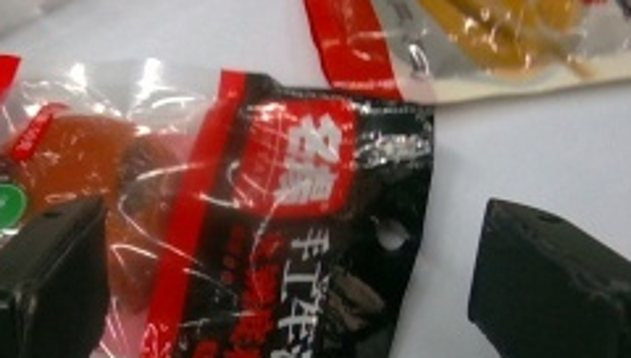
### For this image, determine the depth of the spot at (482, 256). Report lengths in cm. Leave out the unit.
10.3

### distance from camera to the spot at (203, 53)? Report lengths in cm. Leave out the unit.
21.7

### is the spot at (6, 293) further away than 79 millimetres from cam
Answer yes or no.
No

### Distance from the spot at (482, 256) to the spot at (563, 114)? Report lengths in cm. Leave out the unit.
10.7

